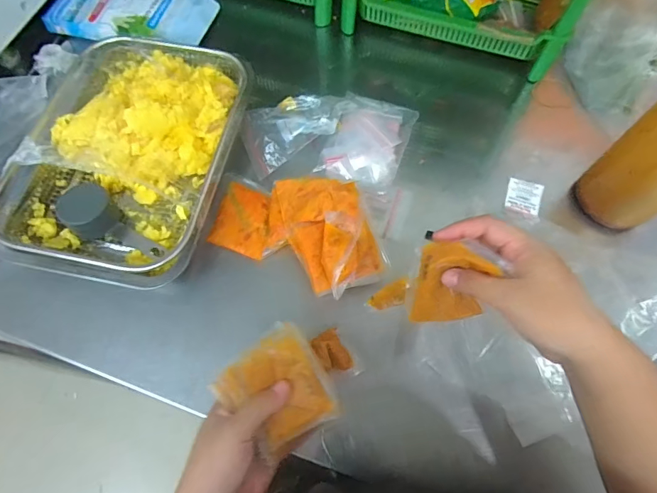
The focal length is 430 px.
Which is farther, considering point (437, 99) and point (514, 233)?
point (437, 99)

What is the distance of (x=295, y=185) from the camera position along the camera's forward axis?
0.480 m

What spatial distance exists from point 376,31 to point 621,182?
0.382 m

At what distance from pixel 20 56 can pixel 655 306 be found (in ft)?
2.698

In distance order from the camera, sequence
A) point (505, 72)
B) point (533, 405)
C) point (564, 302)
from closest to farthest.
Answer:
point (564, 302) < point (533, 405) < point (505, 72)

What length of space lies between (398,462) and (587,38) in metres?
0.573

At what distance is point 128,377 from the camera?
0.426m

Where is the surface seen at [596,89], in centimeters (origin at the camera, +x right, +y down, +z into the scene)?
(35.0, -20.5, 56.1)

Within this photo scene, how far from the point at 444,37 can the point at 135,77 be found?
1.343 feet

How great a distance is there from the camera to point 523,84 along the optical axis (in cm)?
60.5

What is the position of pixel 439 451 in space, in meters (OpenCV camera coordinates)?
(0.106, 0.196, 0.417)

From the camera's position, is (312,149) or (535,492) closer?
(535,492)

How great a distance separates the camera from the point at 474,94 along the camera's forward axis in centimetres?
66.1

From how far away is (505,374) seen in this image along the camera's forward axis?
399 mm

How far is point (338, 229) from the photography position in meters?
0.433

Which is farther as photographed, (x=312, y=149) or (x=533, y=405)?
(x=312, y=149)

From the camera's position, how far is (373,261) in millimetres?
445

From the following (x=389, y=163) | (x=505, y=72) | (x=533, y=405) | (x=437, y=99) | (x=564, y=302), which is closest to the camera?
(x=564, y=302)

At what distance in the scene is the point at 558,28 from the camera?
513 millimetres

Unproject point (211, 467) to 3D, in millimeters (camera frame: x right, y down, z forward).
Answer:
(-80, 152, 298)

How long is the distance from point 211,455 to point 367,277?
218 millimetres

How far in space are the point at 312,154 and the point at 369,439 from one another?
335 millimetres

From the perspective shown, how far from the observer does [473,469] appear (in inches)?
16.00
